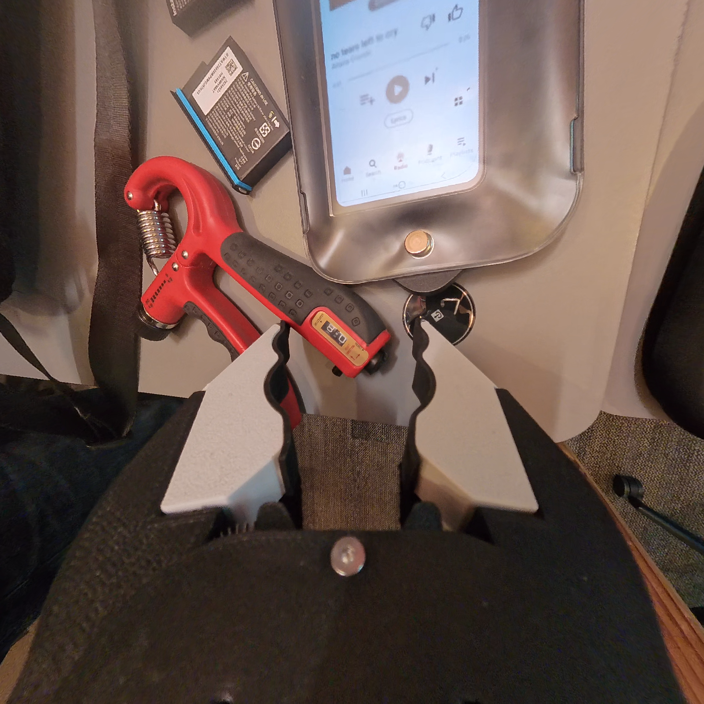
I'm trying to figure out if the point at x=8, y=143 or the point at x=631, y=6 is closer to the camera. Which?
The point at x=631, y=6 sits closer.

What's the distance from my viewpoint to the round black disc at x=443, y=310?
138 millimetres, roughly.

the point at x=13, y=340 further from lens than the phone at x=400, y=95
Return a boolean.
True

distance from camera to the point at x=481, y=369?
Maybe 145 millimetres.

Of the point at x=589, y=311 and the point at x=635, y=602, which one is farther from the camera?
That's the point at x=589, y=311.

